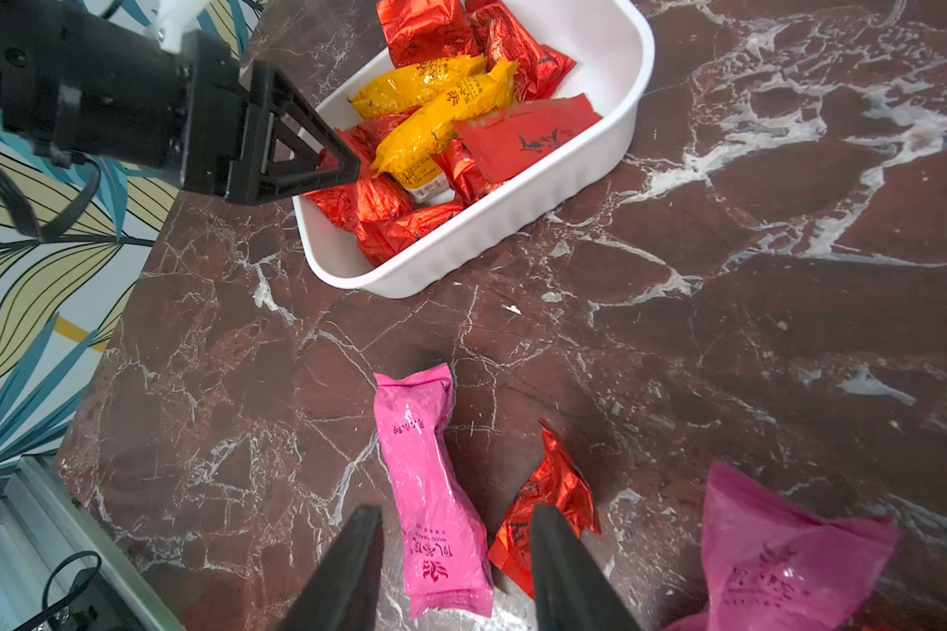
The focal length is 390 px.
(1) Should the end effector go left or right so it's aligned with the storage box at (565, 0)?
Solution: Right
(2) Give the lateral move that would center the gripper on the red tea bag at (425, 24).
Solution: Left 0.021 m
(3) How far is the long pink tea bag at (441, 525) beyond where the jaws currently end, along the gripper axis?
Solution: Around 0.078 m
(4) For the storage box, give the up-or-down offset from the gripper's boresight in the wrist image.
Solution: Up 0.142 m
(5) In this camera frame, is the long pink tea bag at (441, 525) above or below where the gripper is pointing, i.e. should it move up or down?
Solution: Down
(6) How much does the wrist need to advance for the fingertips to be even with the red tea bag at (425, 24)?
Solution: Around 0.253 m
(7) How far should the hand move laterally to line up with the long pink tea bag at (441, 525)?
Solution: Left 0.007 m
